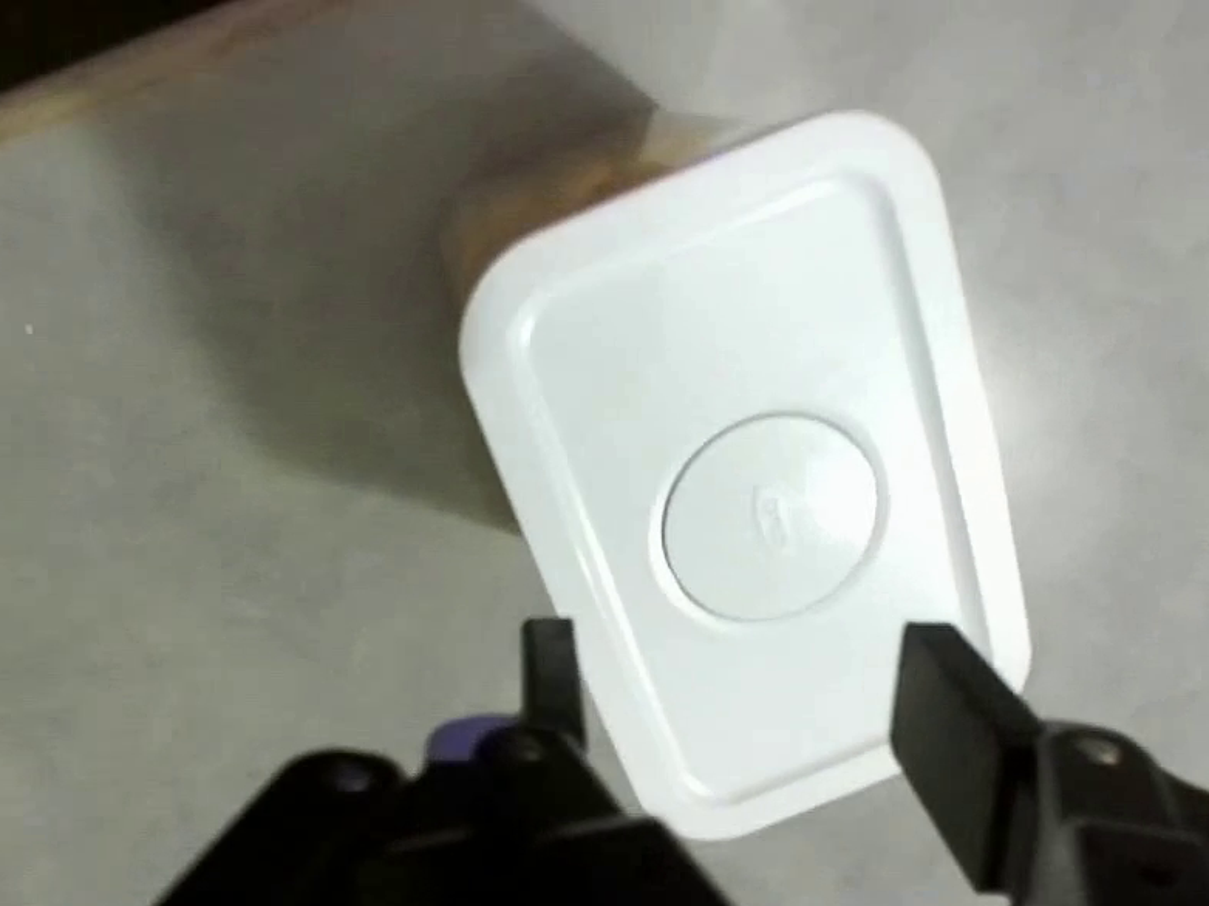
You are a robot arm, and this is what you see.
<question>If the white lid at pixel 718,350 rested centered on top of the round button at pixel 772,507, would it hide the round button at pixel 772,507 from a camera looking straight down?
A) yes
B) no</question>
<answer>A</answer>
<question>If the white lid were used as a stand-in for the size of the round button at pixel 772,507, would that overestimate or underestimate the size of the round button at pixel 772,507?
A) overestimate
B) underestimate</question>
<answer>A</answer>
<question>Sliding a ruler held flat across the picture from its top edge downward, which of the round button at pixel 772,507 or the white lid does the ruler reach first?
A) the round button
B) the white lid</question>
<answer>B</answer>
